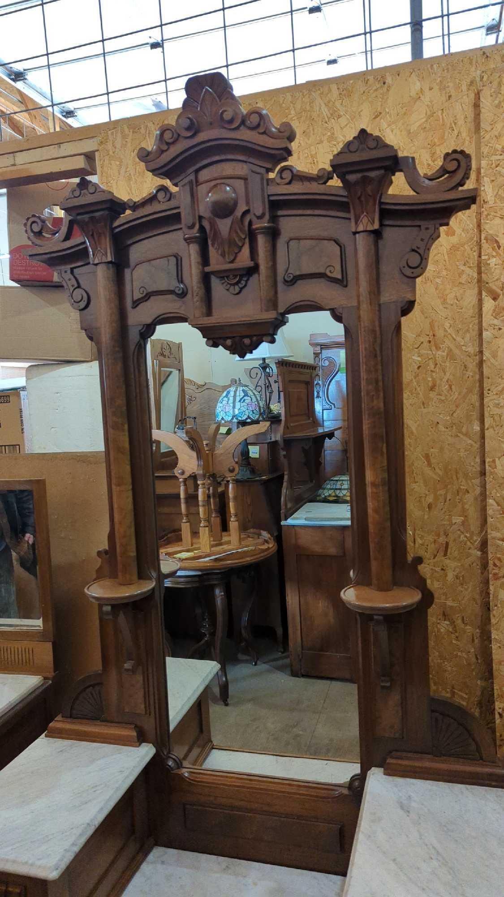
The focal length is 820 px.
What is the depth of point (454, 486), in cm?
273.1
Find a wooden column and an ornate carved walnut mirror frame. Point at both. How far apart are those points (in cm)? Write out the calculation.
Wooden column: at (374, 411), depth ≈ 197.8 cm
Ornate carved walnut mirror frame: at (236, 309), depth ≈ 205.3 cm
Difference across the image ≈ 42.1 cm
Depth difference = 205.3 - 197.8 = 7.5 cm
Total distance = √(difference across the image² + depth difference²) = √(42.1² + 7.5²) = 42.8 cm
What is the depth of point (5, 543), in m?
2.682
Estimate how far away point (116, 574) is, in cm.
219.4
